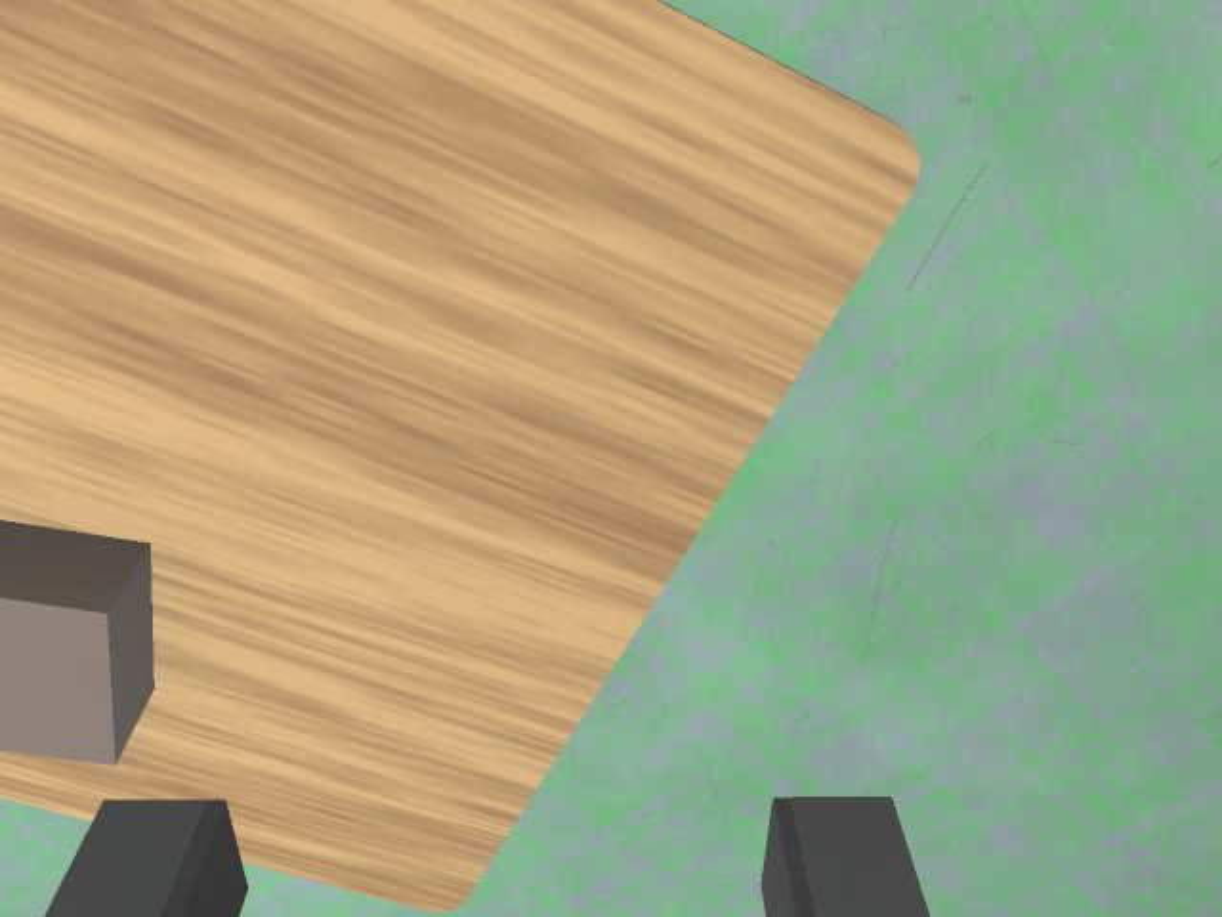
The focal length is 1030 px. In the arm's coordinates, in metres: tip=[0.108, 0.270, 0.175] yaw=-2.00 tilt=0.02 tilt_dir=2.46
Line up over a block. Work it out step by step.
Block: at (73, 642)
Spot straight below the gripper: (536, 475)
Error right in the image ≈ -0.085 m
Error up in the image ≈ -0.023 m
Image right, in the arm's axes = (cos(yaw), sin(yaw)) = (cos(-2.00), sin(-2.00)) = (-0.416, -0.909)
Image up, in the arm's axes = (-sin(yaw), cos(yaw)) = (0.909, -0.416)
Move = error right × image right + error up × image up = -0.085 × (-0.416, -0.909) + (-0.023) × (0.909, -0.416) = (0.014, 0.087) m
New position = tip + move = (0.108, 0.270) + (0.014, 0.087) = (0.122, 0.357) m
Distance to move = √(0.014² + 0.087²) = 0.088 m
Lined up to begin with (within 0.02 m)? 0.088 ≥ 0.02, so no
